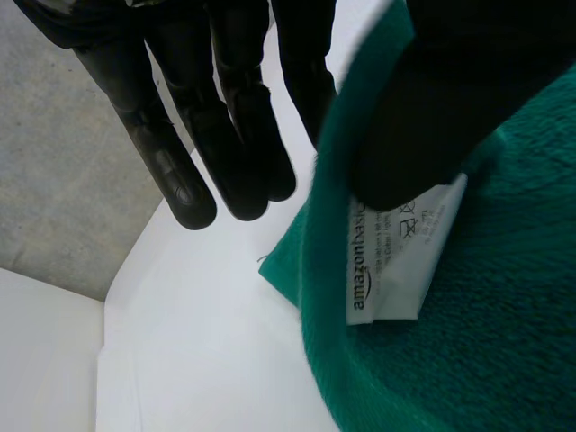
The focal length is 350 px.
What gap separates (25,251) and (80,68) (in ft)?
0.93

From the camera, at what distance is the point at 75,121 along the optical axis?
0.51 m

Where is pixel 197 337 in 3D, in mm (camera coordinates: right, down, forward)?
(-72, 94, 280)

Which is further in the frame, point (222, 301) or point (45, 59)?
point (45, 59)

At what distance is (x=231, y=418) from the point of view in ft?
0.67

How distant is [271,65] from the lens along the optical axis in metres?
0.48

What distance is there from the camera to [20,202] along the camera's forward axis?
1.670 ft

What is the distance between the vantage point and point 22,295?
47.5 centimetres

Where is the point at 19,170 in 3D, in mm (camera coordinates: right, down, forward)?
(-384, -69, 498)

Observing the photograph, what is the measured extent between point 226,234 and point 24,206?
37.9 cm

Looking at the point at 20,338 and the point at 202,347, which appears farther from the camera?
the point at 20,338

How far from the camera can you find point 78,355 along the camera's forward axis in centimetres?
42.5

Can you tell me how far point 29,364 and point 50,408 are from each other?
0.06m

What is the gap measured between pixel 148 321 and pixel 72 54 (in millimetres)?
390

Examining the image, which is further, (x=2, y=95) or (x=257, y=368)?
(x=2, y=95)

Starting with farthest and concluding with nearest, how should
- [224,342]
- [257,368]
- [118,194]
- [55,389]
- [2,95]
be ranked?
[118,194]
[2,95]
[55,389]
[224,342]
[257,368]

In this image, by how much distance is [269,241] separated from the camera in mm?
263

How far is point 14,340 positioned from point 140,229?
0.24 m

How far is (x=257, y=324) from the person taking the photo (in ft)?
0.75

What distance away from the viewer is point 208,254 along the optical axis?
337 mm

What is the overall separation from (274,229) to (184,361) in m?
0.13

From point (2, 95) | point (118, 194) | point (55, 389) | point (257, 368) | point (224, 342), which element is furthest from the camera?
point (118, 194)

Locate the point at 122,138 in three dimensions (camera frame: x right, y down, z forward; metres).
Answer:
(-0.258, -0.126, 0.545)
